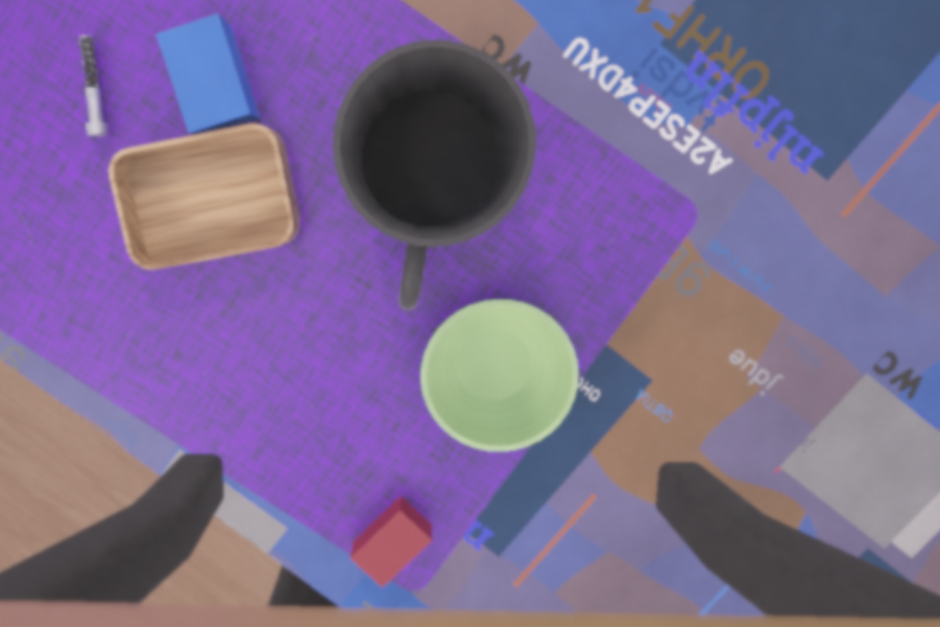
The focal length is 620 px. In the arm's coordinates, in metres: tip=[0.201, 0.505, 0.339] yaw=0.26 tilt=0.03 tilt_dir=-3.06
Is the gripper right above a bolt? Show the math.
Bolt: at (93, 90)
Spot straight below the gripper: (423, 293)
Error right in the picture ≈ -0.194 m
Error up in the picture ≈ 0.117 m
Picture right, in the arm's axes = (cos(yaw), sin(yaw)) = (cos(0.26), sin(0.26)) = (0.966, 0.257)
Picture up, in the arm's axes = (-sin(yaw), cos(yaw)) = (-0.257, 0.966)
Move = error right × picture right + error up × picture up = -0.194 × (0.966, 0.257) + 0.117 × (-0.257, 0.966) = (-0.217, 0.063) m
Goal = tip + move = (0.201, 0.505) + (-0.217, 0.063) = (-0.016, 0.568) m
Distance to move = √((-0.217)² + 0.063²) = 0.226 m
Lined up (within 0.02 m)? 0.226 ≥ 0.02, so no
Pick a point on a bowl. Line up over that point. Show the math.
Bowl: at (499, 375)
Spot straight below the gripper: (423, 293)
Error right in the picture ≈ 0.047 m
Error up in the picture ≈ -0.049 m
Picture right, in the arm's axes = (cos(yaw), sin(yaw)) = (cos(0.26), sin(0.26)) = (0.966, 0.257)
Picture up, in the arm's axes = (-sin(yaw), cos(yaw)) = (-0.257, 0.966)
Move = error right × picture right + error up × picture up = 0.047 × (0.966, 0.257) + (-0.049) × (-0.257, 0.966) = (0.058, -0.035) m
Goal = tip + move = (0.201, 0.505) + (0.058, -0.035) = (0.259, 0.470) m
Distance to move = √(0.058² + (-0.035)²) = 0.068 m
Lined up before the move (within 0.02 m)? 0.068 ≥ 0.02, so no
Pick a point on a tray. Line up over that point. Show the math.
Tray: at (204, 196)
Spot straight below the gripper: (423, 293)
Error right in the picture ≈ -0.133 m
Error up in the picture ≈ 0.057 m
Picture right, in the arm's axes = (cos(yaw), sin(yaw)) = (cos(0.26), sin(0.26)) = (0.966, 0.257)
Picture up, in the arm's axes = (-sin(yaw), cos(yaw)) = (-0.257, 0.966)
Move = error right × picture right + error up × picture up = -0.133 × (0.966, 0.257) + 0.057 × (-0.257, 0.966) = (-0.143, 0.021) m
Goal = tip + move = (0.201, 0.505) + (-0.143, 0.021) = (0.058, 0.526) m
Distance to move = √((-0.143)² + 0.021²) = 0.145 m
Lined up before the move (within 0.02 m)? 0.145 ≥ 0.02, so no
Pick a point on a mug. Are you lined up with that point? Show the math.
Mug: at (433, 147)
Spot straight below the gripper: (423, 293)
Error right in the picture ≈ 0.003 m
Error up in the picture ≈ 0.087 m
Picture right, in the arm's axes = (cos(yaw), sin(yaw)) = (cos(0.26), sin(0.26)) = (0.966, 0.257)
Picture up, in the arm's axes = (-sin(yaw), cos(yaw)) = (-0.257, 0.966)
Move = error right × picture right + error up × picture up = 0.003 × (0.966, 0.257) + 0.087 × (-0.257, 0.966) = (-0.019, 0.085) m
Goal = tip + move = (0.201, 0.505) + (-0.019, 0.085) = (0.182, 0.590) m
Distance to move = √((-0.019)² + 0.085²) = 0.087 m
Lined up (within 0.02 m)? 0.087 ≥ 0.02, so no
